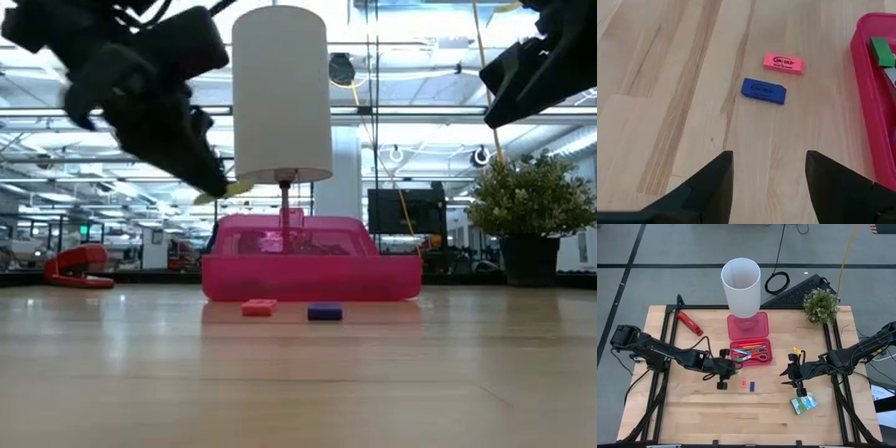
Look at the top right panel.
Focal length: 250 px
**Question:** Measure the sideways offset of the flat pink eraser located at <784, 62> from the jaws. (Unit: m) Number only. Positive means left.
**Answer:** -0.036

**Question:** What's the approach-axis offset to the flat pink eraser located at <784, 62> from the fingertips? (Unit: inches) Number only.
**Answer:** 8.3

